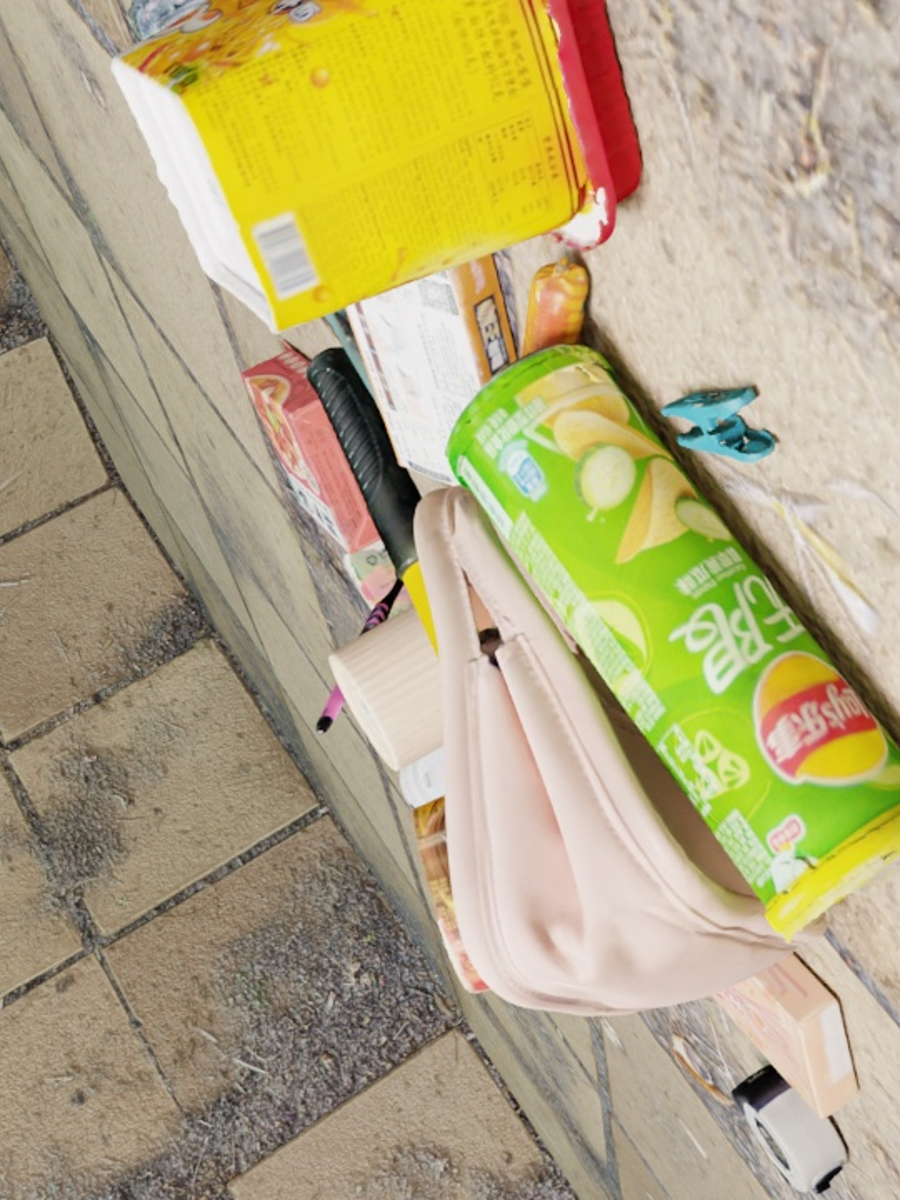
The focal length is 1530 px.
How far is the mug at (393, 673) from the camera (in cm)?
90.1
